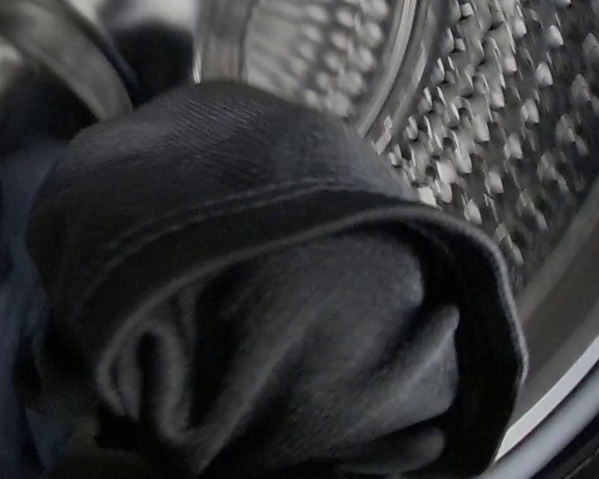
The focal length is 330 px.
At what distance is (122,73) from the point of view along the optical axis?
0.137 metres

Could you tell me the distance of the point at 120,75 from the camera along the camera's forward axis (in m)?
0.137

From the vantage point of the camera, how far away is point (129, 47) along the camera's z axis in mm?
131

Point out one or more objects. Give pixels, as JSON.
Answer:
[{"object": "garment", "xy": [258, 301]}]

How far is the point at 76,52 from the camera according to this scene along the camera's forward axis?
0.389 ft
